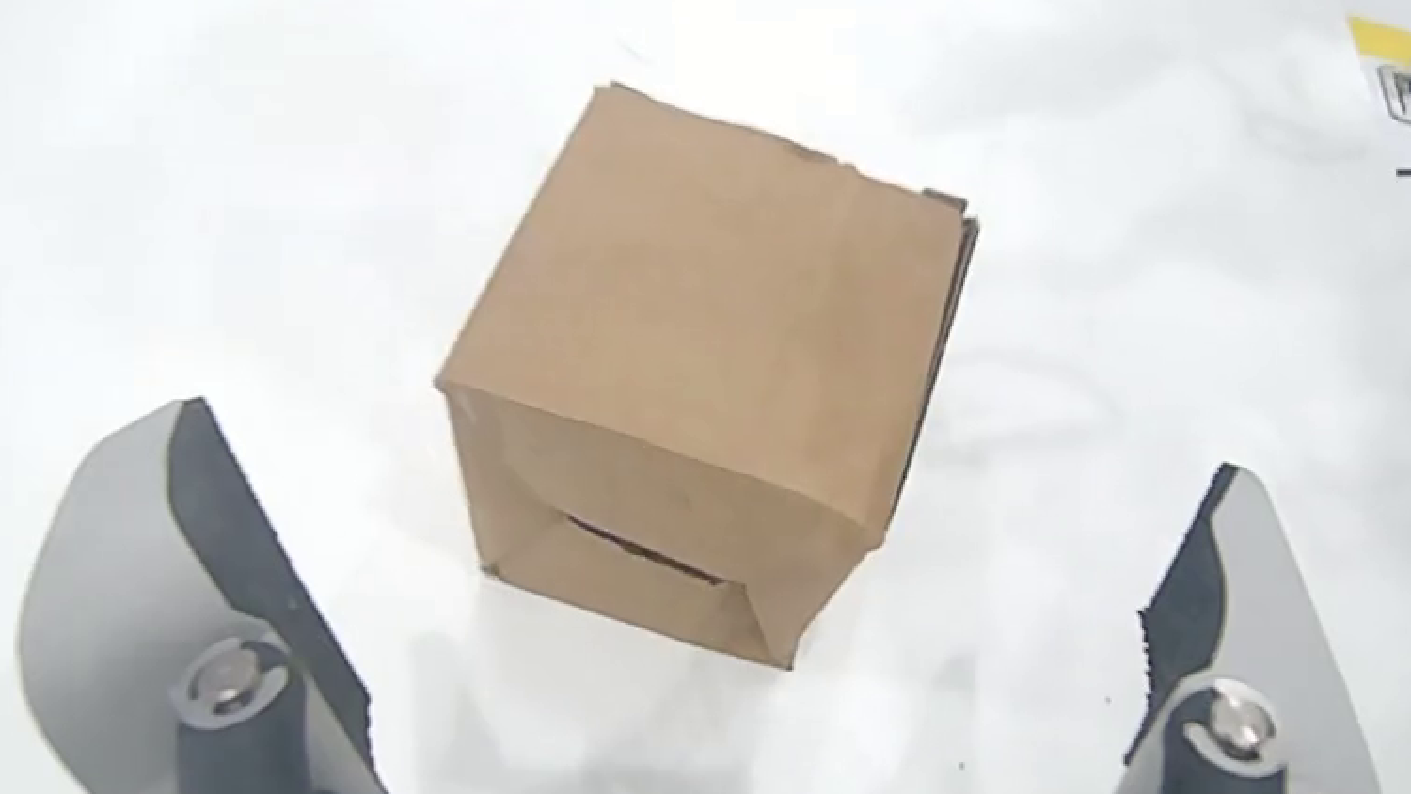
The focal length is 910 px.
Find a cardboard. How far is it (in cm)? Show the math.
Pixel: (691, 371)
Edges: (477, 305), (910, 449)
Size in the image = sqrt((910 - 477)**2 + (449 - 305)**2) = 456 px
Actual size ~ 7.3 cm
Depth = focal length * actual size / size in the image = 910 * 7.3 / 456 = 14.6 cm
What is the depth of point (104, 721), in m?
0.08
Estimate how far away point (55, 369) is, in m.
0.22
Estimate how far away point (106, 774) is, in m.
0.08
